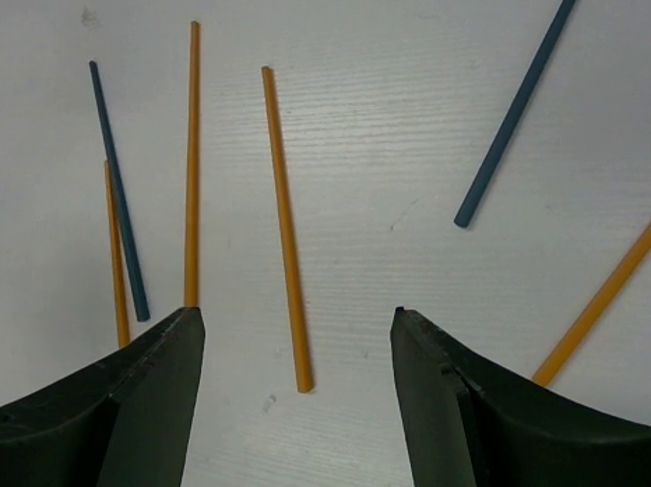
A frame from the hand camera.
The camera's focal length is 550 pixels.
To get the table orange stick at (558,357) more centred, should the arm rotate the camera a bit left? Answer in JSON. Answer: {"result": "no"}
If the dark blue stick at (514,113) were knocked straight sideways toward the closer of the photo's left and right edges, which edge would it head for, right or left? Answer in JSON. Answer: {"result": "right"}
In top-left-origin pixel coordinates, is the y of the dark blue stick at (514,113) minus the y of the table orange stick at (558,357) positive or negative? Answer in JSON. Answer: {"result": "negative"}
Judging by the camera image, is 'the gripper is not to the left of the table orange stick at (558,357)' false or true? Answer in JSON. Answer: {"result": "false"}
Which way should the gripper move sideways to back away from the dark blue stick at (514,113), right or left, from the camera's view? Answer in JSON. Answer: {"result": "left"}
